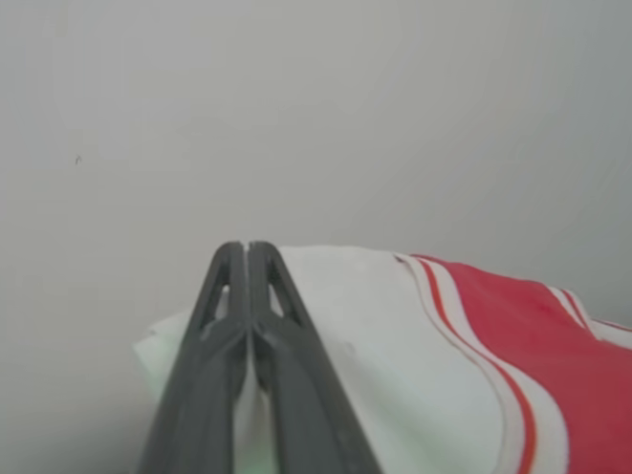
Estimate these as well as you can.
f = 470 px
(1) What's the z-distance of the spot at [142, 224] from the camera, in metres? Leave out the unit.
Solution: 0.464
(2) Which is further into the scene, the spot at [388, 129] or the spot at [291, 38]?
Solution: spot at [388, 129]
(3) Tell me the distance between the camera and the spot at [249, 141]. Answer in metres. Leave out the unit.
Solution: 0.448
